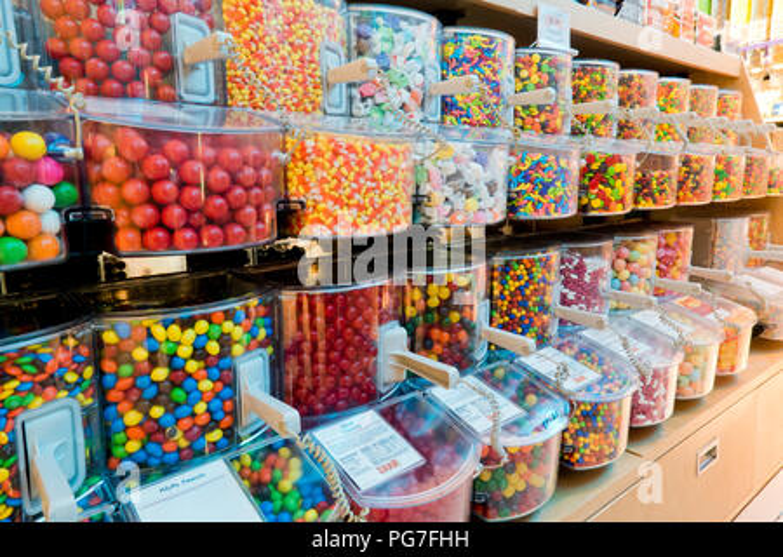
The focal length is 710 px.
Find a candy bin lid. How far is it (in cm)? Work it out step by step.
Position in the image: (409, 449)
Edge pixels: (315, 441), (477, 458)
Apparent size = sqrt((477 - 315)^2 + (458 - 441)^2) = 163 px
Real size: about 22.1 cm
Depth = focal length * real size / apparent size = 710 * 22.1 / 163 = 96.3 cm
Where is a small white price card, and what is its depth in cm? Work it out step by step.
Position in the image: (195, 498)
Edge pixels: (131, 500), (246, 495)
Apparent size = sqrt((246 - 131)^2 + (500 - 495)^2) = 115 px
Real size: about 13.1 cm
Depth = focal length * real size / apparent size = 710 * 13.1 / 115 = 80.9 cm
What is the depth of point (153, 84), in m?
0.819
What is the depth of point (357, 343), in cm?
99.9
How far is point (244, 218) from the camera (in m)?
0.794
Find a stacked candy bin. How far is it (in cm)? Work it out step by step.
Position in the image: (183, 174)
Edge pixels: (86, 150), (277, 197)
Apparent size = sqrt((277 - 86)^2 + (197 - 150)^2) = 197 px
Real size: about 20.9 cm
Depth = focal length * real size / apparent size = 710 * 20.9 / 197 = 75.3 cm
